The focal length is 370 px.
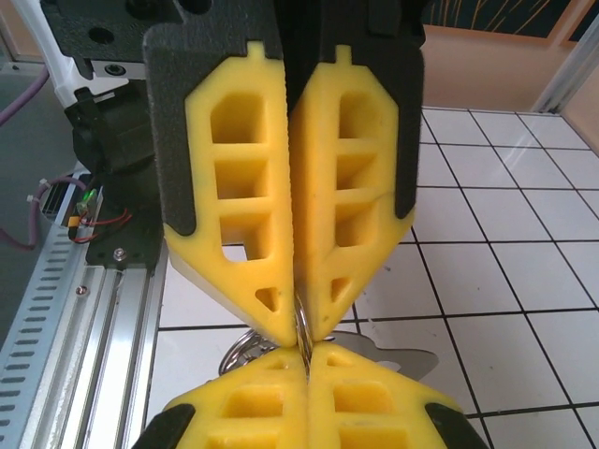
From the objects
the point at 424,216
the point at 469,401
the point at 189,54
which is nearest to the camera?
the point at 189,54

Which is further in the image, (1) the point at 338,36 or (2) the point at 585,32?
(2) the point at 585,32

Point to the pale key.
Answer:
(404, 361)

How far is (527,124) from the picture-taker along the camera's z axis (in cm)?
67.9

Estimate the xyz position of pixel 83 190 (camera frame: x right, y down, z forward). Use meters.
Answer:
(-0.260, -0.046, 0.443)

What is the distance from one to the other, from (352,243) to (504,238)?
475 millimetres

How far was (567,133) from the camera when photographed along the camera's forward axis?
0.681m

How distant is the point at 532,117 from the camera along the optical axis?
27.49 inches

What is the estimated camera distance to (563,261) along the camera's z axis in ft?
1.565

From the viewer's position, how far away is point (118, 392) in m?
0.314

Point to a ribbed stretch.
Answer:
[240,343]

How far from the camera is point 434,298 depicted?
16.35 inches

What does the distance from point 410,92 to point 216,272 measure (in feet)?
0.192

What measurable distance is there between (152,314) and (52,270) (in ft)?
0.382

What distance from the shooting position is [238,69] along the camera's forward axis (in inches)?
2.80

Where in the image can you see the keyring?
(302, 328)

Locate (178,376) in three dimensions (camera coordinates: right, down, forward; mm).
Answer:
(-108, 132, 329)

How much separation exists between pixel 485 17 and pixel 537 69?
0.181 m

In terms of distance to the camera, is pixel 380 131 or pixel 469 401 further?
pixel 469 401

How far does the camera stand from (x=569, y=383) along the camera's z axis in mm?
373
